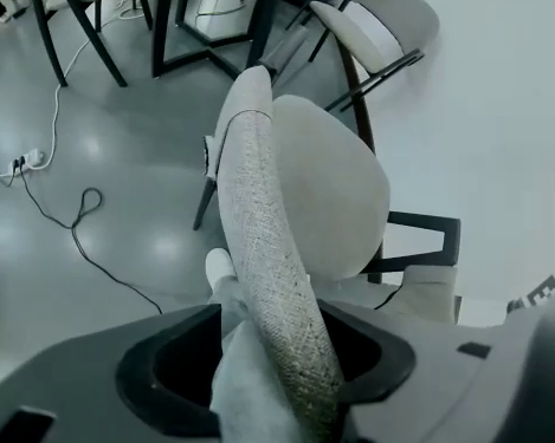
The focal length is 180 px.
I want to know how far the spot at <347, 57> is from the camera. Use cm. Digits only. 107.1
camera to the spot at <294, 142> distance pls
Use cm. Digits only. 33.1
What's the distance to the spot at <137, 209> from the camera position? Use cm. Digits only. 54.5
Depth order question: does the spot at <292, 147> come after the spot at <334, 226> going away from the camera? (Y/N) N
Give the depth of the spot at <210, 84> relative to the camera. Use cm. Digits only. 67.0
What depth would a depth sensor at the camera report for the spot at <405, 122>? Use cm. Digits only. 81.4
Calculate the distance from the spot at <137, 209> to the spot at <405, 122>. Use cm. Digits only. 136.2
